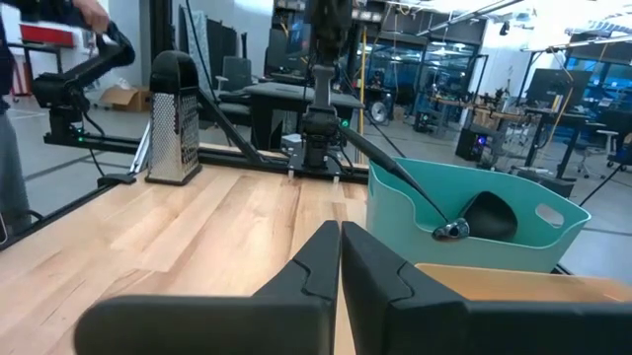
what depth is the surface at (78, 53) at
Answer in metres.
Around 5.17 m
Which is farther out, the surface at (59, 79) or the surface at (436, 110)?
The surface at (436, 110)
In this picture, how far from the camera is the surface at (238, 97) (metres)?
Around 1.30 m
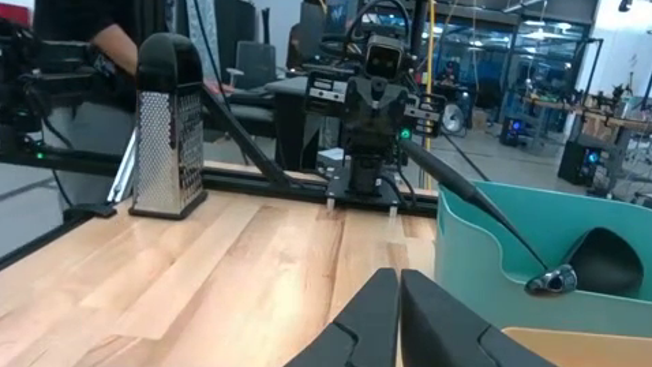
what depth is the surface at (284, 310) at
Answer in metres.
Around 0.44 m
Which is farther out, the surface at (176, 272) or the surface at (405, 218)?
The surface at (405, 218)
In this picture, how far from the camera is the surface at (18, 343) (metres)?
Around 0.36 m
